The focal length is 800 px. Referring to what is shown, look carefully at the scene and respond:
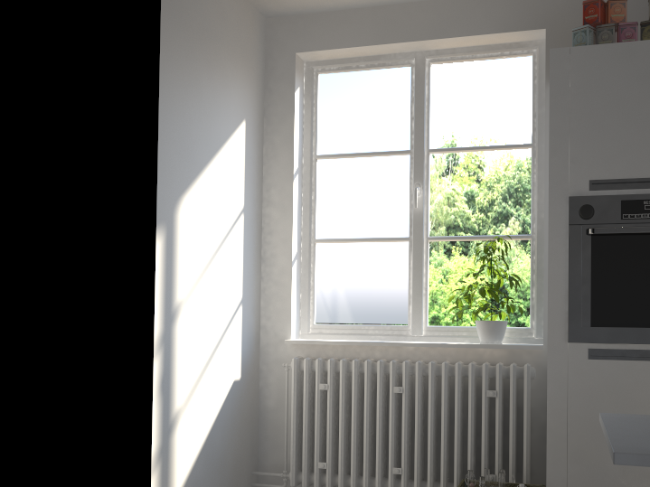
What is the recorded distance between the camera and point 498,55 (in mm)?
4235

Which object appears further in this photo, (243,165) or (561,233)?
(243,165)

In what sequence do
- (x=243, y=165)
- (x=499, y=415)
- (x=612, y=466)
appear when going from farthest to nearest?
(x=243, y=165), (x=499, y=415), (x=612, y=466)

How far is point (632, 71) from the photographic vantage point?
3.38m

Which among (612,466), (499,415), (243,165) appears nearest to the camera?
(612,466)

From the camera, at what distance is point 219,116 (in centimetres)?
383

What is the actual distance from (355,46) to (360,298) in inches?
52.3

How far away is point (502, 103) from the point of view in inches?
499

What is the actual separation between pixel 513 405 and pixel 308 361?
3.35ft

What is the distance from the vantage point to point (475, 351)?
12.9 feet

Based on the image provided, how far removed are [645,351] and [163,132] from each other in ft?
7.05

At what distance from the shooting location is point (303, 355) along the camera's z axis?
419 cm

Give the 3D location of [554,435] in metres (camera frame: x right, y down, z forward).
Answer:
(0.96, 0.80, 3.31)

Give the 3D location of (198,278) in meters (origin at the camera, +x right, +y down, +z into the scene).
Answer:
(-0.57, 0.16, 3.57)

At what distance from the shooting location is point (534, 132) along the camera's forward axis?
4139 mm

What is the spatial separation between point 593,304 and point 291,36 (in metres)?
2.16

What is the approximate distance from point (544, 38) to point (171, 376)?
8.19ft

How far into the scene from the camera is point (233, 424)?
3.91 m

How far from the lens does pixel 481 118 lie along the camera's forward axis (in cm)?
1260

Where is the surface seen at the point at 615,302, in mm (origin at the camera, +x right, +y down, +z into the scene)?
(1186, 242, 3299)

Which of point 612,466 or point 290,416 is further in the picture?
point 290,416

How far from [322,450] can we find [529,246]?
29.7 ft
